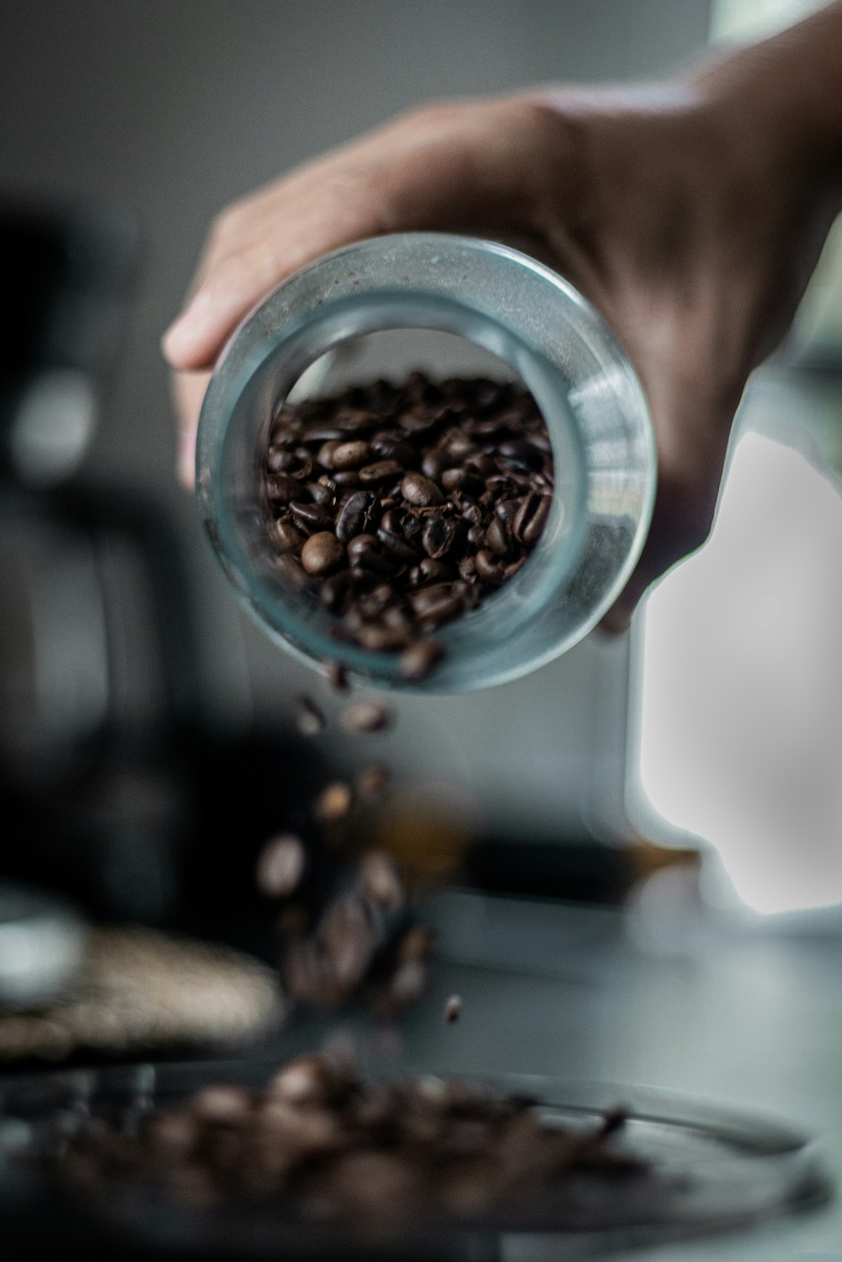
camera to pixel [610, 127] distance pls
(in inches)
18.5
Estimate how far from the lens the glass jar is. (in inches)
16.4
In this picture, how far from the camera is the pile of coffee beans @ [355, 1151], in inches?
15.2
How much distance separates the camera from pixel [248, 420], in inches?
16.5
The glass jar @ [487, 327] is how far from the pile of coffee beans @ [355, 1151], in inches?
6.2
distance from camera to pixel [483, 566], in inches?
16.7
